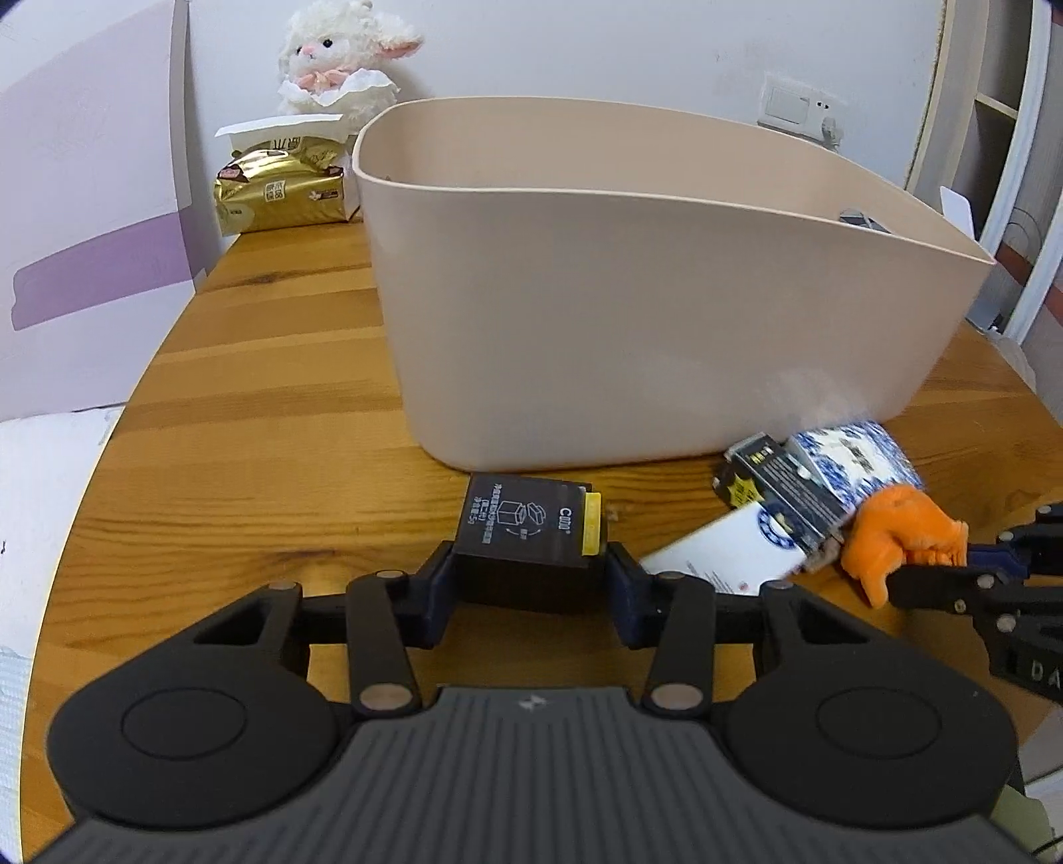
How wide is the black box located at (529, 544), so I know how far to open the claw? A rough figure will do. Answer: About 4 cm
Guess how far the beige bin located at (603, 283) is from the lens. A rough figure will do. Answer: About 13 cm
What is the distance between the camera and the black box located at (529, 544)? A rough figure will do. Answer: About 13 cm
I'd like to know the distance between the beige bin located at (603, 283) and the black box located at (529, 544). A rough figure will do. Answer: About 7 cm
